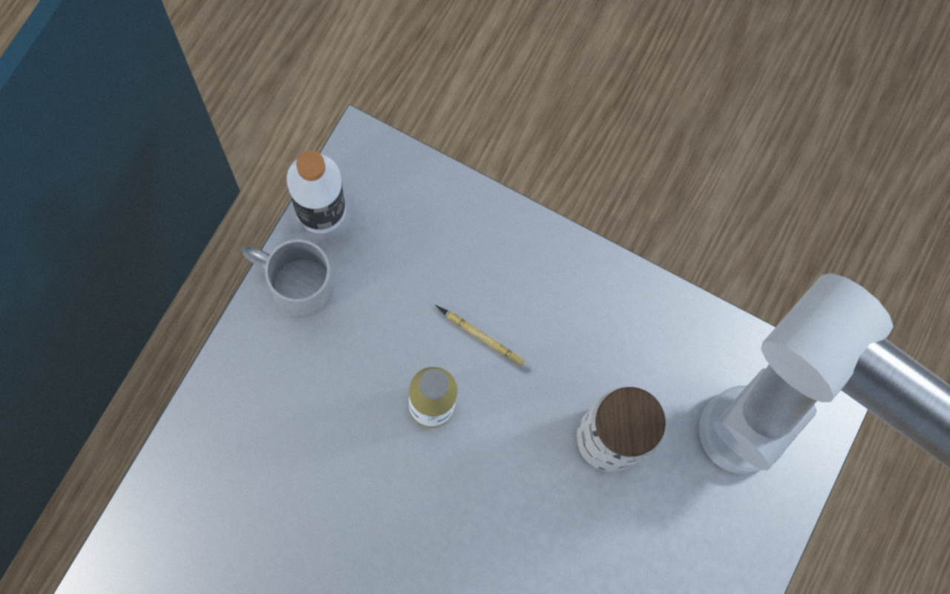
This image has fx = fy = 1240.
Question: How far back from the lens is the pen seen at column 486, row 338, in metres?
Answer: ~1.43 m.

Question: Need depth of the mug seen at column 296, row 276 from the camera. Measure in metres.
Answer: ~1.44 m.

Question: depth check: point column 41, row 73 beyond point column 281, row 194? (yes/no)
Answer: No.

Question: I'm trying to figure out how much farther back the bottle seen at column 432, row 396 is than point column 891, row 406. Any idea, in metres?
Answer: ~0.24 m.

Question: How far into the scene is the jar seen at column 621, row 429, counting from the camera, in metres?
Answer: ~1.28 m.

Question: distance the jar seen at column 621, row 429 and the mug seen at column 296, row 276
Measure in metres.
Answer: ~0.42 m.

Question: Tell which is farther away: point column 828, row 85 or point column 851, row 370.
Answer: Point column 828, row 85.

